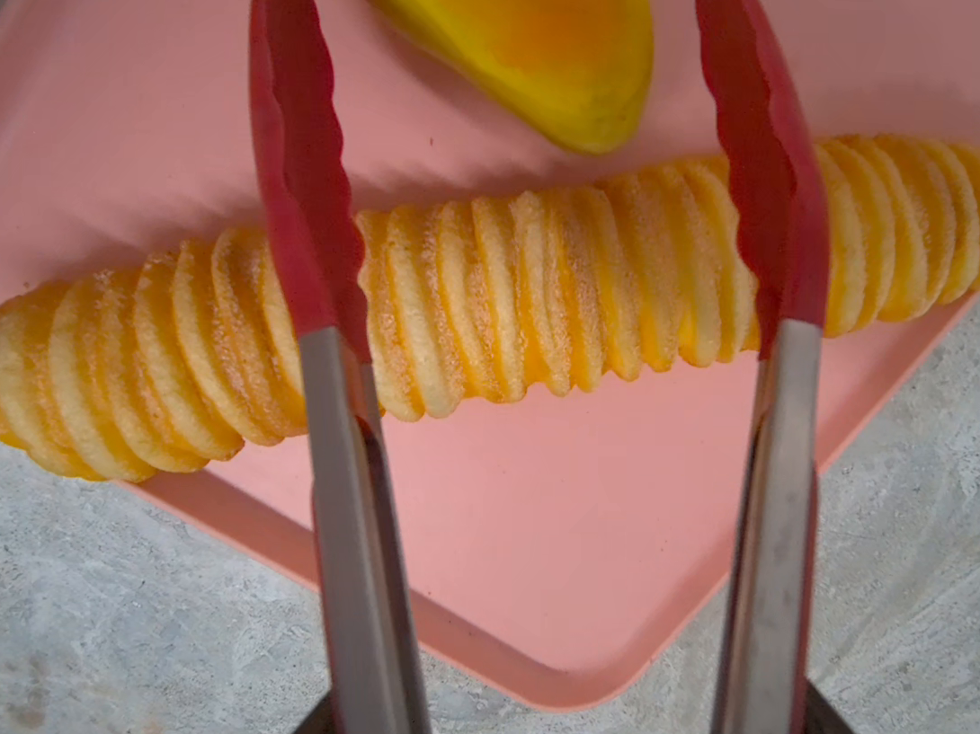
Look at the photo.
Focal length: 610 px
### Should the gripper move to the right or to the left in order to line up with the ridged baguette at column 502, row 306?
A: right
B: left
B

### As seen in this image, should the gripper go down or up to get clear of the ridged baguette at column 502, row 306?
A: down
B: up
A

